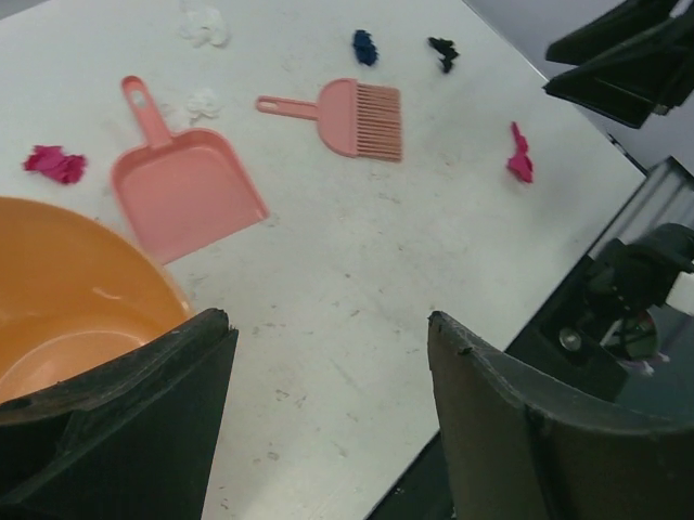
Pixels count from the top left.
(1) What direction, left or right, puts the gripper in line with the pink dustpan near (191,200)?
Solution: left
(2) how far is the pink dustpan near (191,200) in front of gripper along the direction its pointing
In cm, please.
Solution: 31.2 cm
